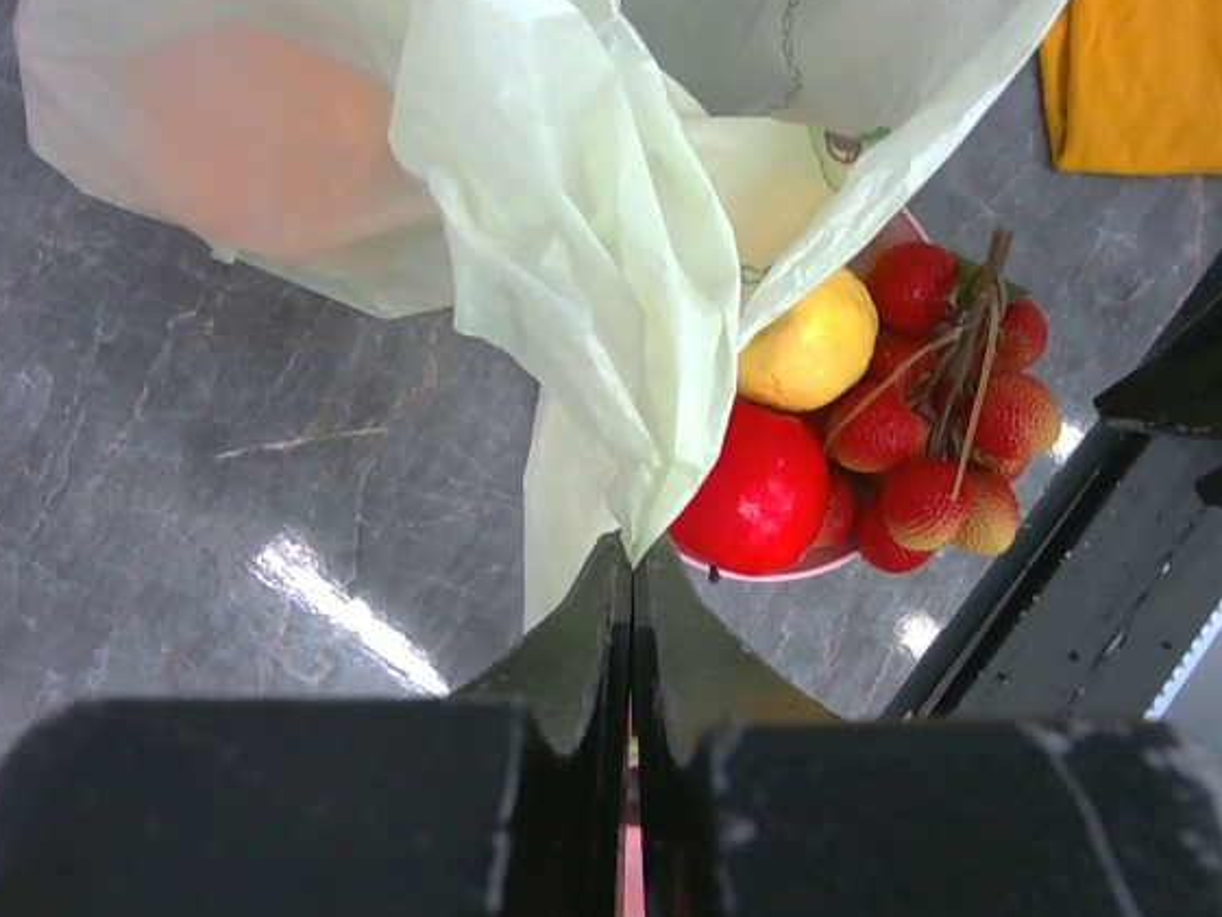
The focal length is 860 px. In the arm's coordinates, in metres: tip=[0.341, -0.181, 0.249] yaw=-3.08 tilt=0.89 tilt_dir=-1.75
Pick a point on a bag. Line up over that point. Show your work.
Bag: at (643, 147)
Where the gripper would land: (488, 471)
Offset right in the picture ≈ -0.003 m
Offset up in the picture ≈ 0.065 m
Picture right, in the arm's axes = (cos(yaw), sin(yaw)) = (cos(-3.08), sin(-3.08)) = (-0.998, -0.062)
Picture up, in the arm's axes = (-sin(yaw), cos(yaw)) = (0.062, -0.998)
Move = offset right · picture right + offset up · picture up = -0.003 · (-0.998, -0.062) + 0.065 · (0.062, -0.998) = (0.007, -0.065) m
New position = tip + move = (0.341, -0.181) + (0.007, -0.065) = (0.348, -0.246) m
Length of the move = √(0.007² + (-0.065)²) = 0.065 m
Already lined up (within 0.02 m)? 0.065 ≥ 0.02, so no
